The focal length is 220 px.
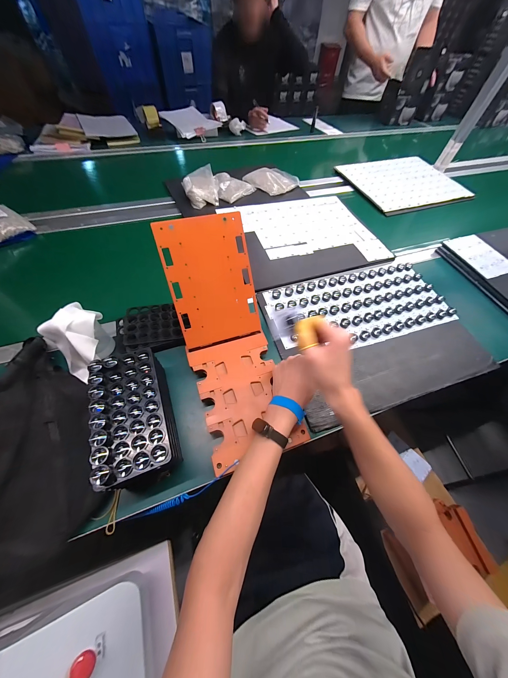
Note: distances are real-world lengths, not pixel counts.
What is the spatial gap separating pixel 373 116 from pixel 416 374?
1771 mm

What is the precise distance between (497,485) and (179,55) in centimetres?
329.1

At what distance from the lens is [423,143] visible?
1.301m

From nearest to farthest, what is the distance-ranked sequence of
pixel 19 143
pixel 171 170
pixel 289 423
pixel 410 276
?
pixel 289 423 → pixel 410 276 → pixel 19 143 → pixel 171 170

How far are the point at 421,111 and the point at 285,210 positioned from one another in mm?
1385

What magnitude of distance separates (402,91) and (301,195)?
1.096m

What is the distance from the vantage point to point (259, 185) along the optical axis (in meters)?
0.848

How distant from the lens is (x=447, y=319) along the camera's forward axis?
0.577m

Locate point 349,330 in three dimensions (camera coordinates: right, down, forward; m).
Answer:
(0.233, -0.020, 0.548)

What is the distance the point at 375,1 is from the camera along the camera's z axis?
1149 mm

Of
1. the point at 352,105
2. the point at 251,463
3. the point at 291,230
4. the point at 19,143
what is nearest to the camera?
the point at 251,463

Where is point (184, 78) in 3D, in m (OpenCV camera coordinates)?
(-0.535, -1.995, 1.717)

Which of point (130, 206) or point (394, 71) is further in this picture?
point (394, 71)

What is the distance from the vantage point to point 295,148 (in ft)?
5.424

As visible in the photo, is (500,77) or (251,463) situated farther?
(500,77)

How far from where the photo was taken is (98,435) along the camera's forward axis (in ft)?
1.025

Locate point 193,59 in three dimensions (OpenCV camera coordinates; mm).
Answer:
(-444, -2065, 1659)

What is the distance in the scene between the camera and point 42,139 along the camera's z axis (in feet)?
3.011

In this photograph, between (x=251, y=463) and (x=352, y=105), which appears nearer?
(x=251, y=463)

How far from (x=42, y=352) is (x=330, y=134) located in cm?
161.6

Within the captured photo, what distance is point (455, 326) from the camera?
0.563 metres

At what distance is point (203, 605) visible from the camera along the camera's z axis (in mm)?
245

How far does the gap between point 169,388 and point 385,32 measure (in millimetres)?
2095
